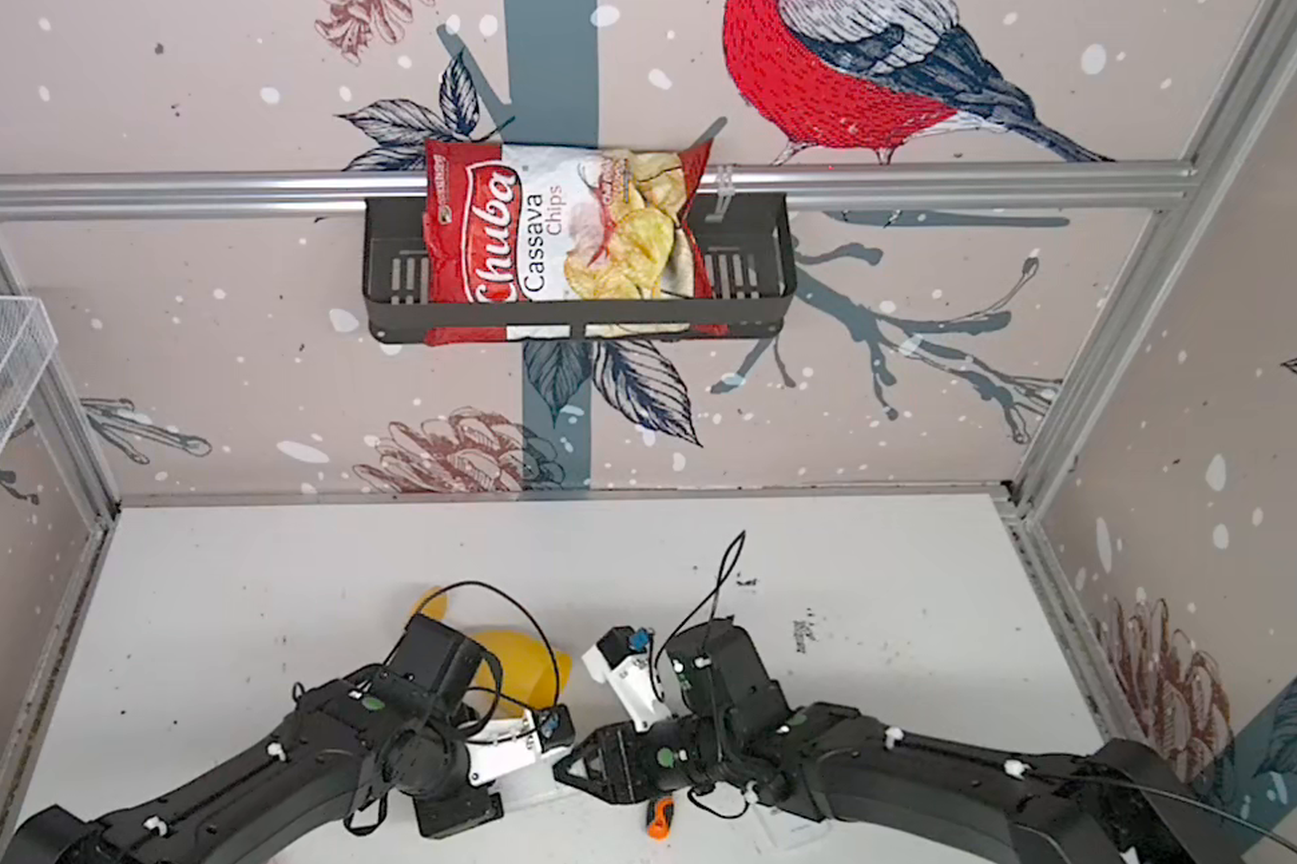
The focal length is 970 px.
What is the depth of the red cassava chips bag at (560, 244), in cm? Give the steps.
Edge pixels: (424, 244), (695, 244)
Physical span ≈ 24.8 cm
Span in the image = 695 − 424 = 271 px
Distance = focal length × physical span ÷ span in the image = 970 × 24.8 ÷ 271 = 88.8 cm
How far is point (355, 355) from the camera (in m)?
1.13
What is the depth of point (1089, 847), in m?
0.48
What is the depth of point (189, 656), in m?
1.08
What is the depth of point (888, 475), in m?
1.26
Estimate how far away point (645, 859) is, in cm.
92.7
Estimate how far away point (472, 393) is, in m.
1.17
